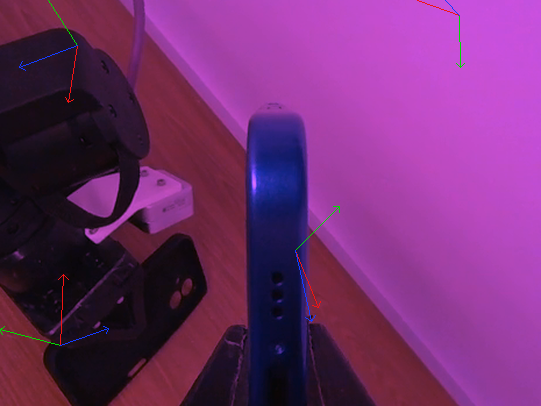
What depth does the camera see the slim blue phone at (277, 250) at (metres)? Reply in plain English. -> 0.064 m, roughly.
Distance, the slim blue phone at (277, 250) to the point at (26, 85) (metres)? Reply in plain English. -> Roughly 0.166 m in a straight line.
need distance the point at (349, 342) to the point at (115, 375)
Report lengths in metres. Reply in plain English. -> They're about 0.250 m apart.
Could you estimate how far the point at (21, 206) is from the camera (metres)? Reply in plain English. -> That's 0.238 m.
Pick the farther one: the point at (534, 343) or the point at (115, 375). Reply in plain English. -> Probably the point at (534, 343).
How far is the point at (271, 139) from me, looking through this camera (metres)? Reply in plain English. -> Estimated at 0.067 m.
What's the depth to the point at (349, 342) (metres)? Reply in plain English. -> About 0.500 m from the camera.
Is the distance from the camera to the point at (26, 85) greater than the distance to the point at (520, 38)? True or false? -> false
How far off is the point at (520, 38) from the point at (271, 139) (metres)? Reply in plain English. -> They're about 0.371 m apart.
